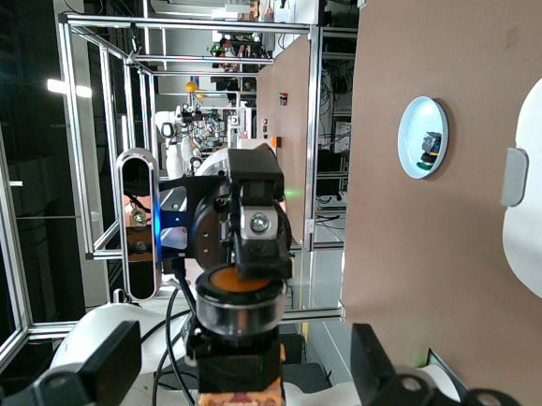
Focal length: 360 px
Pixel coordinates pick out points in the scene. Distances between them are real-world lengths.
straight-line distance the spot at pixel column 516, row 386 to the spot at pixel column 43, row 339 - 142.3 centimetres
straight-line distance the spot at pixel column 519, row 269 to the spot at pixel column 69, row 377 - 44.2 centimetres
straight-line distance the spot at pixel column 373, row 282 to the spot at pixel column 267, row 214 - 103.7 centimetres
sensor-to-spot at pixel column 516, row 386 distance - 59.0 centimetres
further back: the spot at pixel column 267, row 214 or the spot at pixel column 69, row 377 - the spot at pixel column 267, row 214
